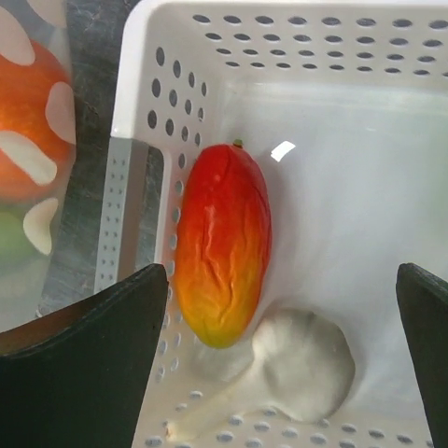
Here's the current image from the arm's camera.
So, are my fingers currently left of the white perforated basket @ (x=352, y=83)? (yes/no) Yes
Would the gripper fingertips overshoot the white perforated basket @ (x=352, y=83) given a forward move of 0.07 m? (yes/no) No
